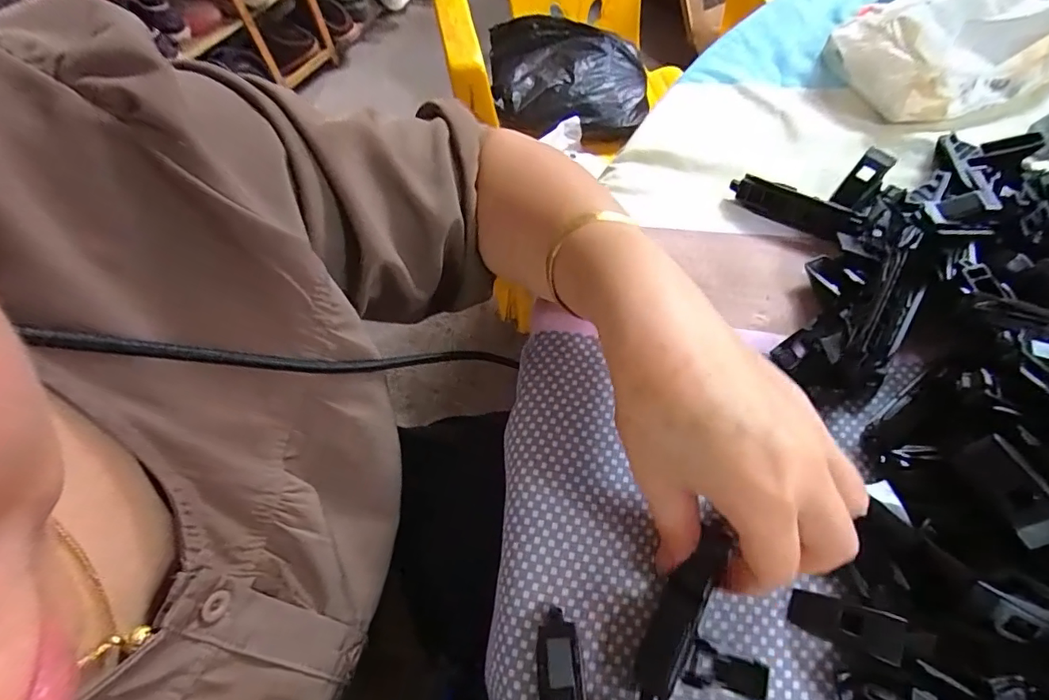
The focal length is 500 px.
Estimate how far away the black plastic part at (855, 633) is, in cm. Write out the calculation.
Edges: (787, 607), (906, 645)
Physical size ≈ 5.2 cm
Size in pixels = √((906 − 787)² + (645 − 607)²) = 125 px
Distance from the camera = focal length × physical size / size in pixels = 500 × 5.2 / 125 = 20.8 cm
